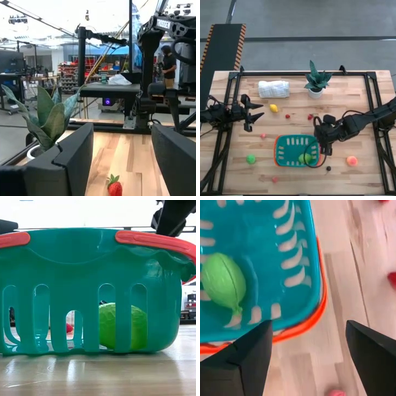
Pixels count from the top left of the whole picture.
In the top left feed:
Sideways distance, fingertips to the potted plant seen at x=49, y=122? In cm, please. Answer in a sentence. Centering the tool tip on the potted plant seen at x=49, y=122 calls for a sideways translation of 11.8cm left.
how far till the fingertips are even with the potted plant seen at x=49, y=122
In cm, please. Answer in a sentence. The potted plant seen at x=49, y=122 lies ahead of the gripper tips, along the gripper axis, by 19.2cm.
